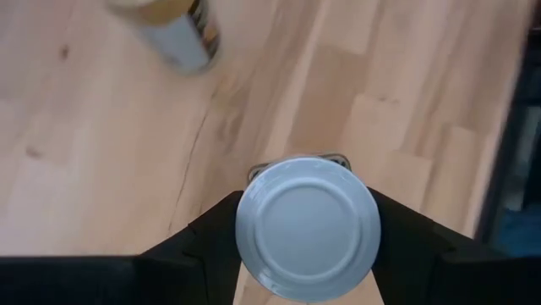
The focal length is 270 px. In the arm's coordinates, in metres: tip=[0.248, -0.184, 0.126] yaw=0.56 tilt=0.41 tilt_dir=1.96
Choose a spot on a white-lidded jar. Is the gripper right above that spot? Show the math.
White-lidded jar: at (307, 228)
Where the gripper would land: (298, 202)
Error right in the picture ≈ -0.002 m
Error up in the picture ≈ -0.005 m
Picture right, in the arm's axes = (cos(yaw), sin(yaw)) = (cos(0.56), sin(0.56)) = (0.847, 0.531)
Picture up, in the arm's axes = (-sin(yaw), cos(yaw)) = (-0.531, 0.847)
Move = error right × picture right + error up × picture up = -0.002 × (0.847, 0.531) + (-0.005) × (-0.531, 0.847) = (0.001, -0.005) m
Target = tip + move = (0.248, -0.184) + (0.001, -0.005) = (0.249, -0.189) m
Length of the move = √(0.001² + (-0.005)²) = 0.005 m
Lined up (within 0.02 m)? 0.005 < 0.02, so yes
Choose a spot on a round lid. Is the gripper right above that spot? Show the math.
Round lid: at (254, 229)
Where the gripper would land: (298, 202)
Error right in the picture ≈ -0.017 m
Error up in the picture ≈ -0.005 m
Picture right, in the arm's axes = (cos(yaw), sin(yaw)) = (cos(0.56), sin(0.56)) = (0.847, 0.531)
Picture up, in the arm's axes = (-sin(yaw), cos(yaw)) = (-0.531, 0.847)
Move = error right × picture right + error up × picture up = -0.017 × (0.847, 0.531) + (-0.005) × (-0.531, 0.847) = (-0.012, -0.013) m
Target = tip + move = (0.248, -0.184) + (-0.012, -0.013) = (0.236, -0.197) m
Length of the move = √((-0.012)² + (-0.013)²) = 0.018 m
Lined up (within 0.02 m)? 0.018 < 0.02, so yes
